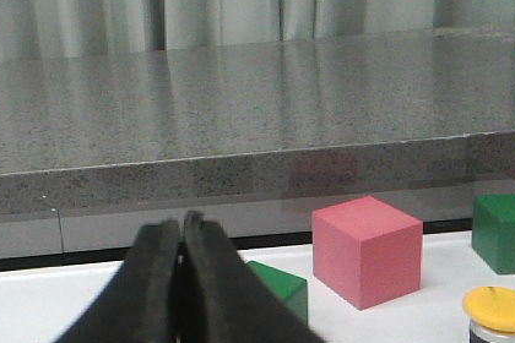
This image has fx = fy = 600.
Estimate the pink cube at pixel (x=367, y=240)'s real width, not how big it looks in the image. 8.3 cm
